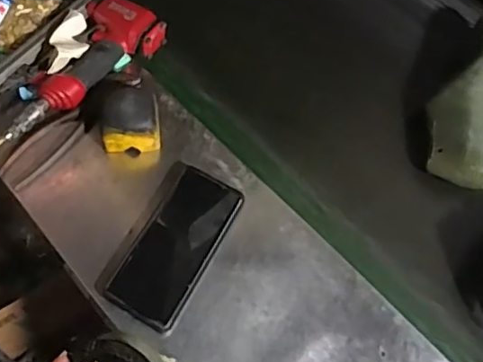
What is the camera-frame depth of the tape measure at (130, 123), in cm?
66.3
